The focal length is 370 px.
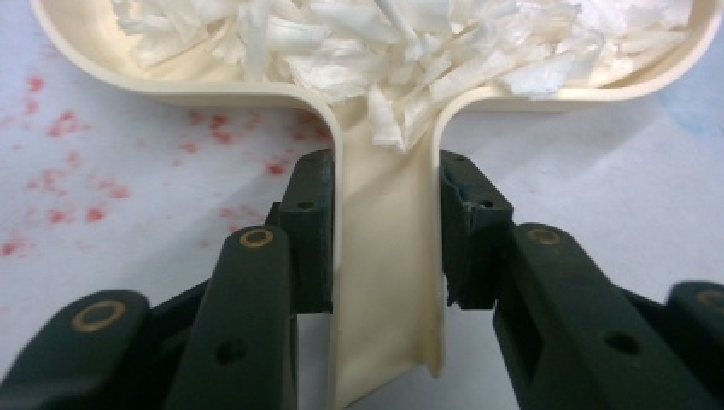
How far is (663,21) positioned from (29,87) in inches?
6.86

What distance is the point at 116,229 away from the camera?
106mm

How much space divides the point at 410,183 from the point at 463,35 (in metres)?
0.038

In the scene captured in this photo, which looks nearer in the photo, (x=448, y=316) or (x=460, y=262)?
(x=460, y=262)

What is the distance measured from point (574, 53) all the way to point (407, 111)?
0.043 meters

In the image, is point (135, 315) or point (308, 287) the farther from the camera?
point (308, 287)

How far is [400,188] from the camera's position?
9.7cm

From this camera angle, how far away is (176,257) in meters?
0.107

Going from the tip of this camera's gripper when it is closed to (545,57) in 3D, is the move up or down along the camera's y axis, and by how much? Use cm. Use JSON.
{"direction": "up", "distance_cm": 3.2}

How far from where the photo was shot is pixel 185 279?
10.7cm

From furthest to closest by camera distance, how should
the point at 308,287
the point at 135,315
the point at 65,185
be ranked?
1. the point at 65,185
2. the point at 308,287
3. the point at 135,315

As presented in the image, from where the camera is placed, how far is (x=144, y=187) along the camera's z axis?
107 mm

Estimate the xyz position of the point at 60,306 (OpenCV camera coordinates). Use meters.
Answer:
(-0.086, 0.029, 0.105)

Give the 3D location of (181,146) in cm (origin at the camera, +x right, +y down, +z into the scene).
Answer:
(-5.3, -1.7, 10.8)

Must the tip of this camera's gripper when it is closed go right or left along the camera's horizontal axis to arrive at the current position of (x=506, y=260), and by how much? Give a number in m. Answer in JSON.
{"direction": "right", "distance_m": 0.023}

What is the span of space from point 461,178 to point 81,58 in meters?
0.090

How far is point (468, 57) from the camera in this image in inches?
3.56

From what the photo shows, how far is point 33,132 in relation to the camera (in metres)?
0.106

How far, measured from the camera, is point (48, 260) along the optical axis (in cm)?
10.5

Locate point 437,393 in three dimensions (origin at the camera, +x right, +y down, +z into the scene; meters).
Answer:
(0.023, 0.056, 0.110)

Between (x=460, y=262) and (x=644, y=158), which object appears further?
(x=644, y=158)

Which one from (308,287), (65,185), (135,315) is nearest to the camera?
(135,315)

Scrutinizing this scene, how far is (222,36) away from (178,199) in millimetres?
47

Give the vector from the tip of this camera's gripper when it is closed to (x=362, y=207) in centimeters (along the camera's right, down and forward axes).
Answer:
(-0.5, 0.5, -1.2)

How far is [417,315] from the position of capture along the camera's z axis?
3.76 inches

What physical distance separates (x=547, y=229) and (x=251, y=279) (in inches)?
2.21

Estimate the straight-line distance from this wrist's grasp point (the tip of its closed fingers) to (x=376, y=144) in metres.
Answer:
0.017
